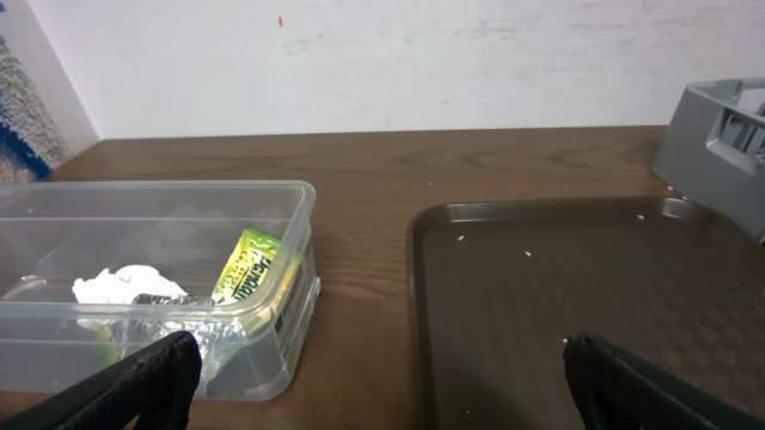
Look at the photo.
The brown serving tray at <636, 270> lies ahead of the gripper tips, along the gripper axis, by 8in.
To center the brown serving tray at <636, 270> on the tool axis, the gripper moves 8in right and 4in down.
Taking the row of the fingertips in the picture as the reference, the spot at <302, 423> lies below it.
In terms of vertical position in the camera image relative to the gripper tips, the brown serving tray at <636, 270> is further up.
